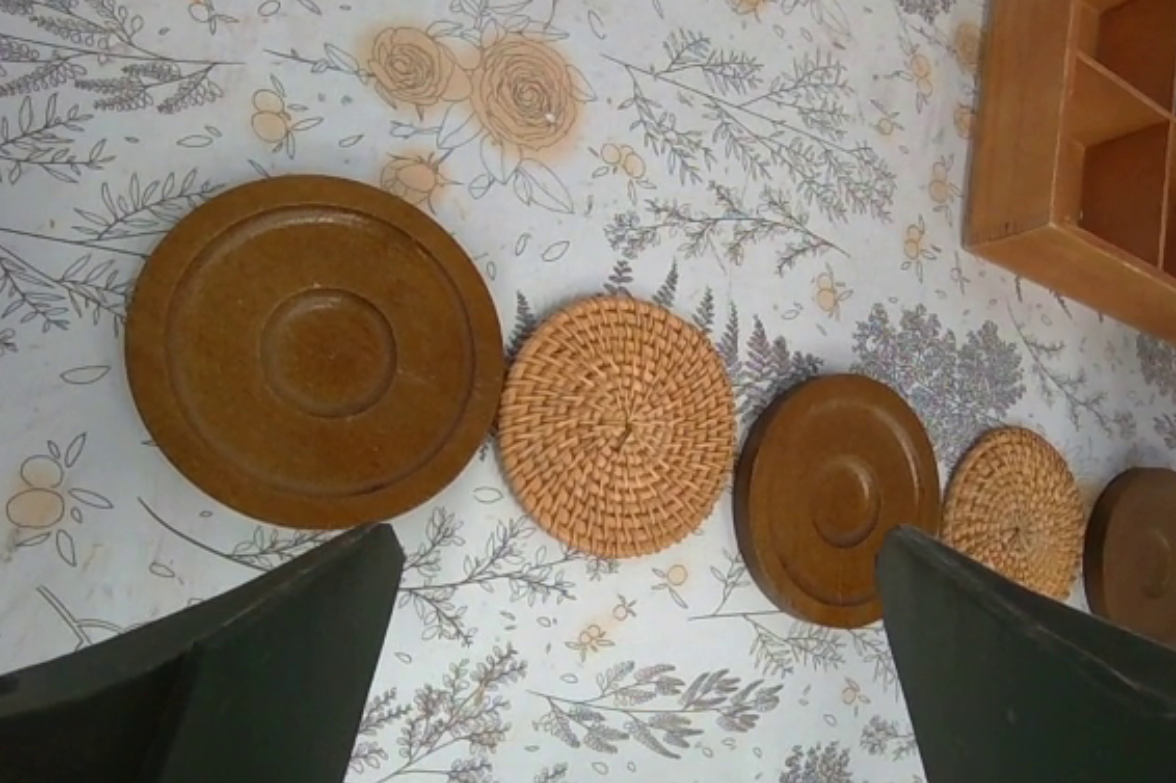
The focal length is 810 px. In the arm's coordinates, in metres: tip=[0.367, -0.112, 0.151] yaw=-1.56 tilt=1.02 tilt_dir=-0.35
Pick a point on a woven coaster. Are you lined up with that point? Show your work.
Woven coaster: at (616, 418)
Going straight down, the gripper lands at: (433, 513)
Error right in the picture ≈ 0.064 m
Error up in the picture ≈ 0.033 m
Picture right, in the arm's axes = (cos(yaw), sin(yaw)) = (cos(-1.56), sin(-1.56)) = (0.011, -1.000)
Picture up, in the arm's axes = (-sin(yaw), cos(yaw)) = (1.000, 0.011)
Move = error right × picture right + error up × picture up = 0.064 × (0.011, -1.000) + 0.033 × (1.000, 0.011) = (0.034, -0.064) m
Goal = tip + move = (0.367, -0.112) + (0.034, -0.064) = (0.401, -0.176) m
Distance to move = √(0.034² + (-0.064)²) = 0.072 m
Lined up (within 0.02 m)? 0.072 ≥ 0.02, so no
